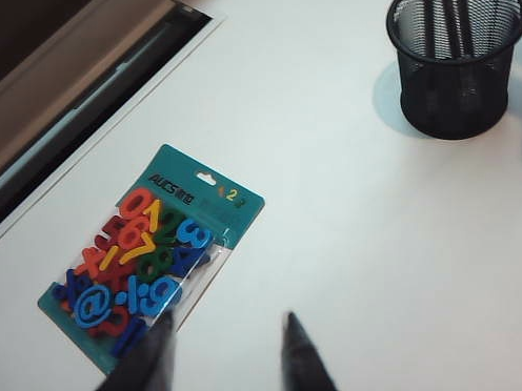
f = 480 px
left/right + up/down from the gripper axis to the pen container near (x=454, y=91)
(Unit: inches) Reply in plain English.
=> Aligning the claw with the pen container near (x=454, y=91) in the gripper frame takes 5.2 in right and 2.1 in down.
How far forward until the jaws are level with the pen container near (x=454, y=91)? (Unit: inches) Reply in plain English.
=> Depth-wise, along the approach, the pen container near (x=454, y=91) lies in front of the fingers by 9.7 in.
